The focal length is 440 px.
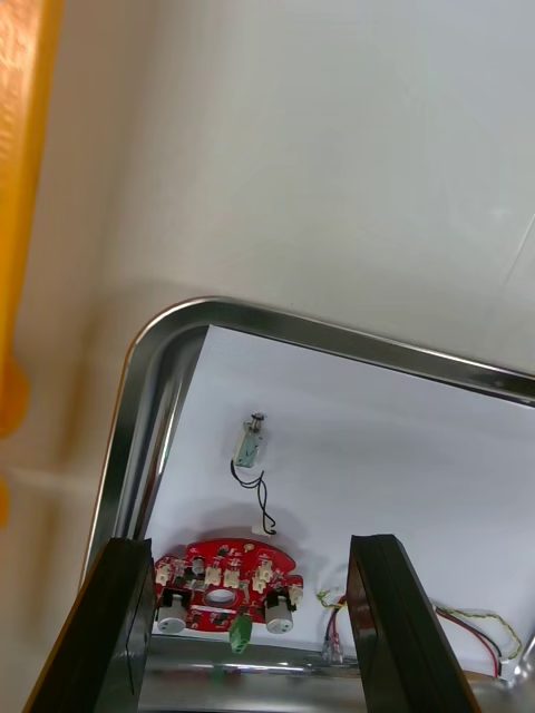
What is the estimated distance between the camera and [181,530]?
0.251 m

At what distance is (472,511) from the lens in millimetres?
278

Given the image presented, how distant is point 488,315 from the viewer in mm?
237

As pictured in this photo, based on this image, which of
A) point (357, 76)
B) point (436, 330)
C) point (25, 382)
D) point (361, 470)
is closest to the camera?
point (357, 76)

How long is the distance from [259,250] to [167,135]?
0.209ft

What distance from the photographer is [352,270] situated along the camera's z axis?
219 millimetres

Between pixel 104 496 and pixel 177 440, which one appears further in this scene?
pixel 177 440

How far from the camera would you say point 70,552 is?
0.248 meters

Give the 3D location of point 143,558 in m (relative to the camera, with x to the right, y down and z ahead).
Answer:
(-0.024, 0.045, 0.091)

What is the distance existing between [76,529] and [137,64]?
23.5 cm

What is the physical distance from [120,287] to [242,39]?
0.390 feet

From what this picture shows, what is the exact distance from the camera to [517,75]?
7.85 inches

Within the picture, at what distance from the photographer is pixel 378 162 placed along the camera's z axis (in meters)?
0.204

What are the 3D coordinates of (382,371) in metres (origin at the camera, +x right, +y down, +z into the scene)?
(0.067, 0.014, 0.234)

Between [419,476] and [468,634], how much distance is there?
0.505 ft

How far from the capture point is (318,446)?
24.5 centimetres

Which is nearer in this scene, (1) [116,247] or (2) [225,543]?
(1) [116,247]

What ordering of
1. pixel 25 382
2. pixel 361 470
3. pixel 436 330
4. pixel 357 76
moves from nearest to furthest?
1. pixel 357 76
2. pixel 25 382
3. pixel 436 330
4. pixel 361 470

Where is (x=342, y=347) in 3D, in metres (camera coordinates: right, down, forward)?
(0.039, 0.001, 0.197)

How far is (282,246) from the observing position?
21.0cm

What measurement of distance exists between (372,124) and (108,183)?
0.400 feet

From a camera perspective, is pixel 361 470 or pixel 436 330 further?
pixel 361 470

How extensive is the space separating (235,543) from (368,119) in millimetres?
225
